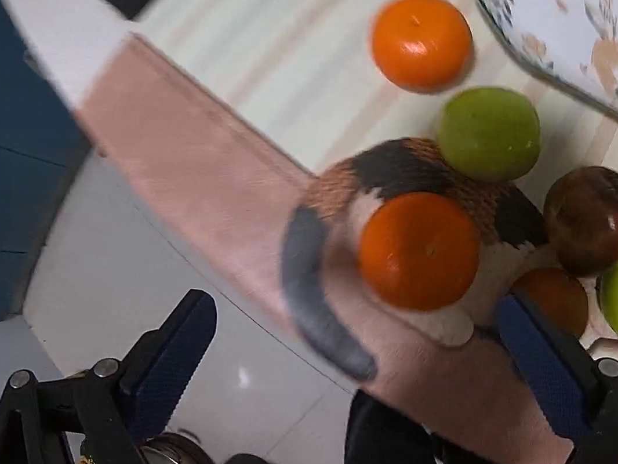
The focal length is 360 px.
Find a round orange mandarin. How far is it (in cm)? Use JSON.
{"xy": [418, 251], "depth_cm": 16.7}
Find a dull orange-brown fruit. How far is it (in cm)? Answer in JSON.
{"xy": [556, 297], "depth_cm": 16.2}
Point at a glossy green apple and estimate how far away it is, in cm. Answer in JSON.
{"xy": [490, 133], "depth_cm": 17.4}
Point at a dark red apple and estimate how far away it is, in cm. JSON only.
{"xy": [594, 220], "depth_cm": 15.7}
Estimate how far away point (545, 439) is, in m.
0.19
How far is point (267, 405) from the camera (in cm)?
94.4
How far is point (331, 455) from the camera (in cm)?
91.1
